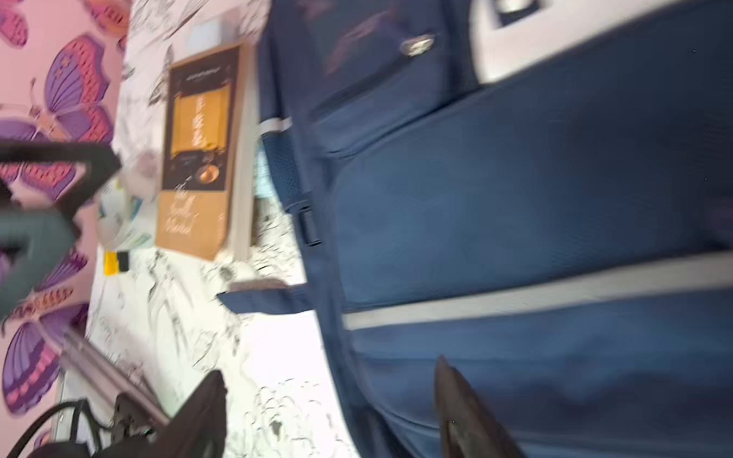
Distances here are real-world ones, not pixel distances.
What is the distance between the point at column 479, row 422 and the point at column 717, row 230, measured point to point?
Roughly 12.8 cm.
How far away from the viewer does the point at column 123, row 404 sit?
It's 49.8 cm away.
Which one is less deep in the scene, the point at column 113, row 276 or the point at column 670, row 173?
The point at column 670, row 173, it seems.
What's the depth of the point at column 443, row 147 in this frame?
21.3 cm, roughly.
